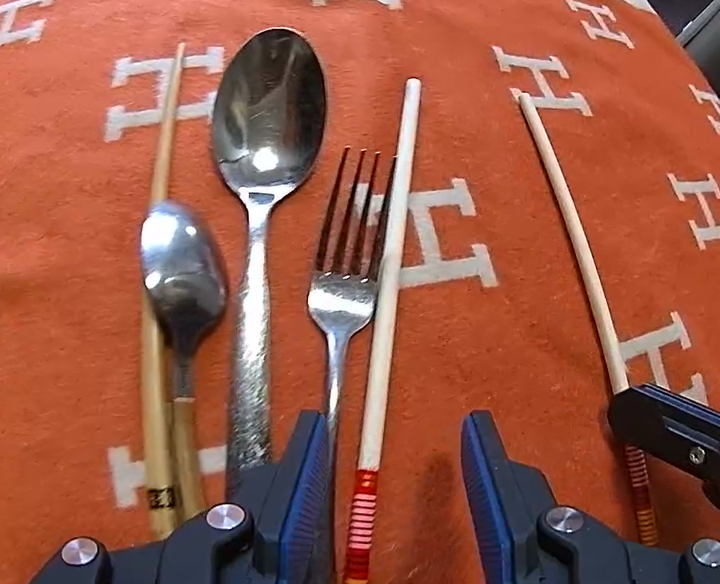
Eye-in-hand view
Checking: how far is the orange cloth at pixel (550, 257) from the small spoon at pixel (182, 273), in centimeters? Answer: 13.1 cm
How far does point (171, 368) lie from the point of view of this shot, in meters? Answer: 0.131 m
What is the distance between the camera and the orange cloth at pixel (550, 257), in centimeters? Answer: 17.7 cm
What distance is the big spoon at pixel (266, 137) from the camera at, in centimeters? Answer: 15.3 cm
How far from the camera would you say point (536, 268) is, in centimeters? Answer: 17.4 cm
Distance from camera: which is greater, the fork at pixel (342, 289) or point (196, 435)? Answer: the fork at pixel (342, 289)
